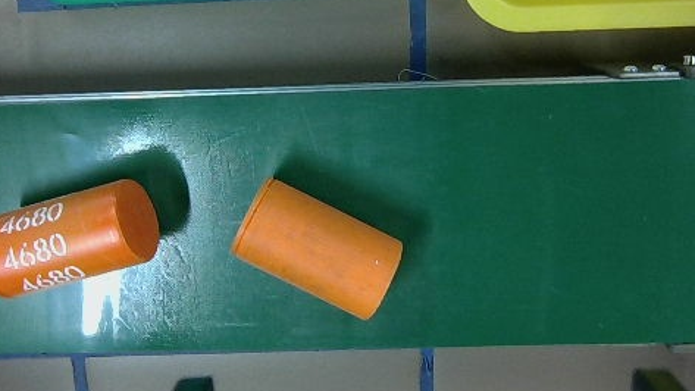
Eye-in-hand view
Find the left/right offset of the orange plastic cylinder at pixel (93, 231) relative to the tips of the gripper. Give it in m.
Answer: 0.154 to the left
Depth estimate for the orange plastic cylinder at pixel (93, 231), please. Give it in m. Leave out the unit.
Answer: 0.352
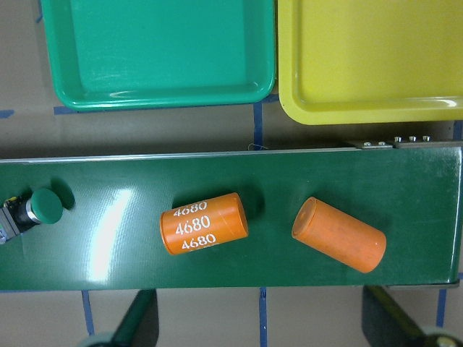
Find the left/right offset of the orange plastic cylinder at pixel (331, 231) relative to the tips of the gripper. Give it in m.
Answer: 0.081 to the right
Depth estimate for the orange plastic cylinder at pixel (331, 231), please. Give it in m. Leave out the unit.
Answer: 0.320
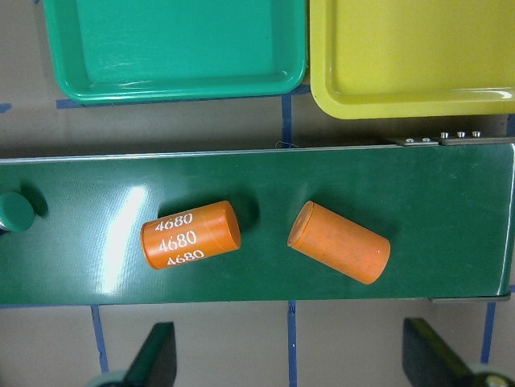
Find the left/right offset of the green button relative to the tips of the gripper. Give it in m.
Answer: 0.238 to the left
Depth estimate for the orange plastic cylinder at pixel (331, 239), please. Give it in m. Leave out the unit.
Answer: 0.324
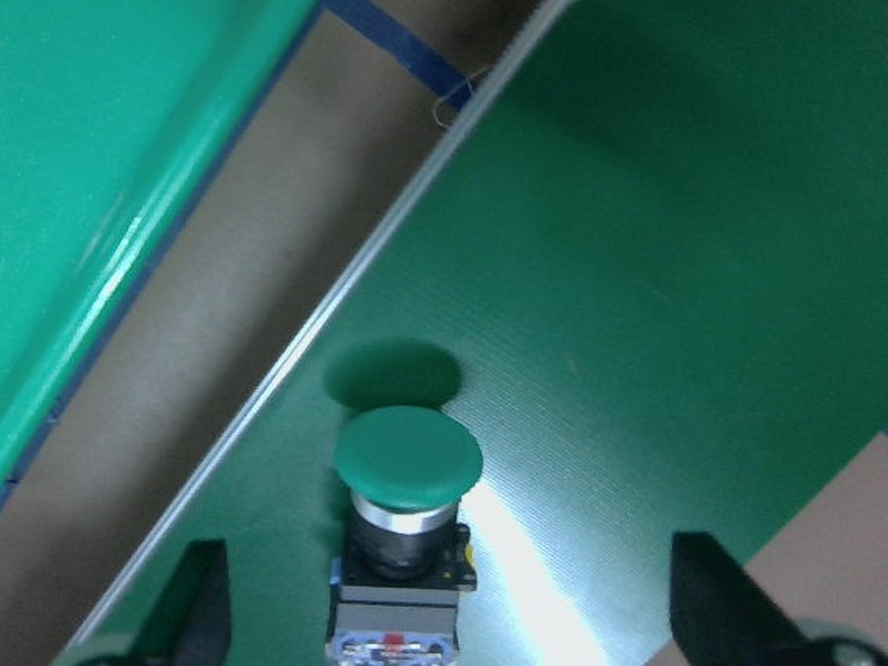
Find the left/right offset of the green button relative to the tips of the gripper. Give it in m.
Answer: 0.007 to the left
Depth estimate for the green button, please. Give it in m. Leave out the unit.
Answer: 0.191
